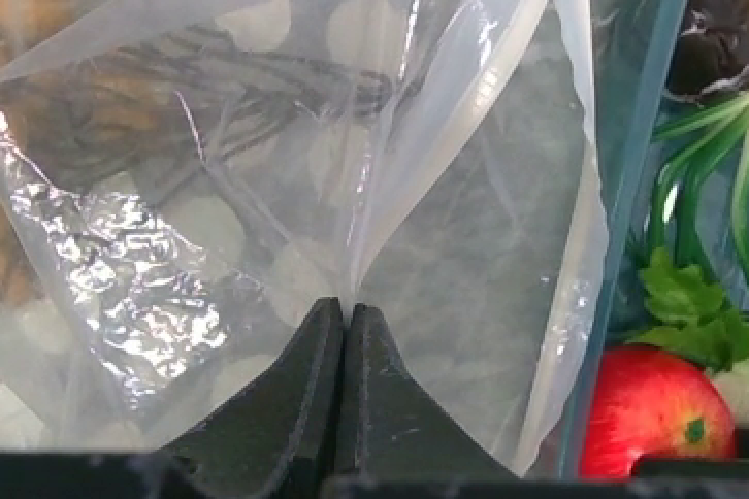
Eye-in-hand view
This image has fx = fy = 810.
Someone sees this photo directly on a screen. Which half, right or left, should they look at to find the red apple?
right
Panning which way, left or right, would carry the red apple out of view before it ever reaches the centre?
left
